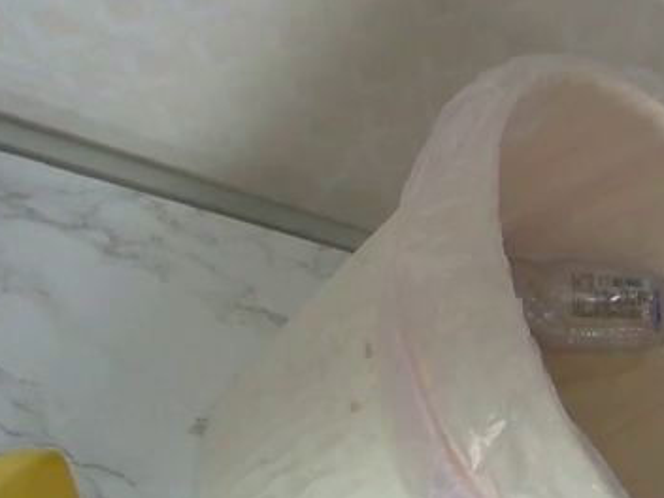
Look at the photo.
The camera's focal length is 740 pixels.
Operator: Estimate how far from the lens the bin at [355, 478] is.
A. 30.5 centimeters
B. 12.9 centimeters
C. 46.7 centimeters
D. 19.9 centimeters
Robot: A. 30.5 centimeters
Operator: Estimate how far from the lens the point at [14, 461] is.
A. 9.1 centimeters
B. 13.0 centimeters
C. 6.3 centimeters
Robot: A. 9.1 centimeters
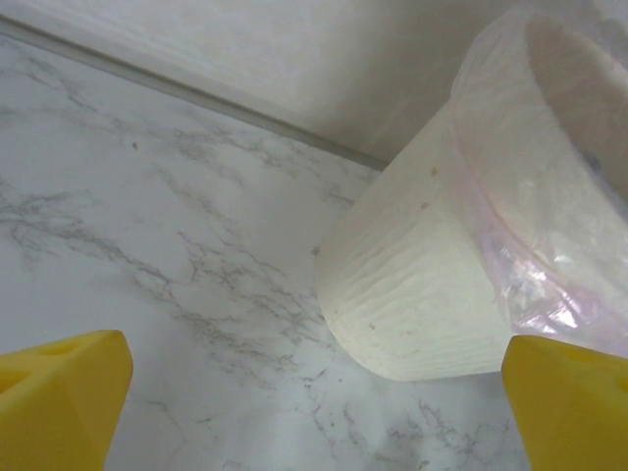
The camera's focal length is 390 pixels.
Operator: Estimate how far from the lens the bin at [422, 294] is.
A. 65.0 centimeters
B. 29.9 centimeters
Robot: B. 29.9 centimeters
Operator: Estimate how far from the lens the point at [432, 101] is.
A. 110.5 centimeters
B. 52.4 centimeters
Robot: B. 52.4 centimeters
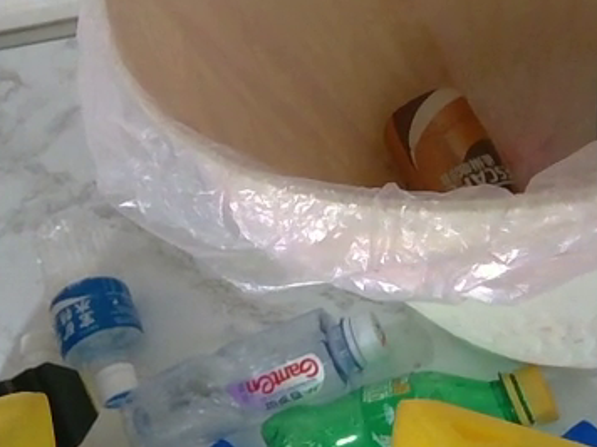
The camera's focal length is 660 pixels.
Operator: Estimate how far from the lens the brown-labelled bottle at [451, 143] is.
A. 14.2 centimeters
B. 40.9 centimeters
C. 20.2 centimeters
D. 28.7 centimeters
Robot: B. 40.9 centimeters
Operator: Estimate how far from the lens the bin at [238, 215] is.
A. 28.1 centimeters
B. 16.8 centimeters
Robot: B. 16.8 centimeters
